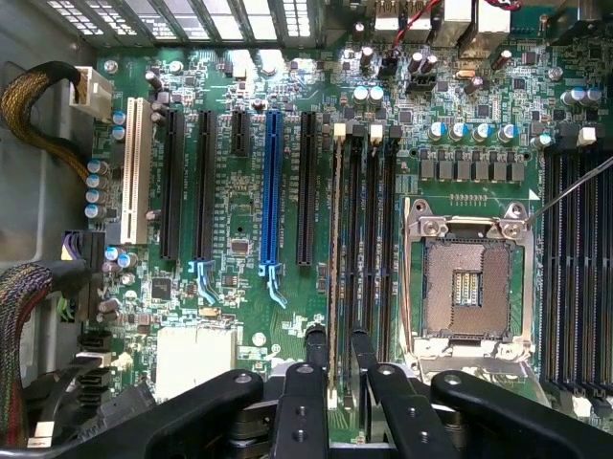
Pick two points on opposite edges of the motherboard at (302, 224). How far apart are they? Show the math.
True size ≈ 28.2 cm
Endpoints: (90, 225), (559, 223)
Size in the image = √((559 - 90)² + (225 - 223)²) = 469 px
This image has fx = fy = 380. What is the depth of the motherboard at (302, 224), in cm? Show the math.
Depth = focal length · true size / size in the image = 380 · 28.2 / 469 = 22.8 cm
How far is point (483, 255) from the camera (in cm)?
22.0
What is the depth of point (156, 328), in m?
0.23
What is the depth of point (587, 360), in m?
0.21
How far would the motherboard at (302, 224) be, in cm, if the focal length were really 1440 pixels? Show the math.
Depth = focal length · true size / size in the image = 1440 · 28.2 / 469 = 86.6 cm
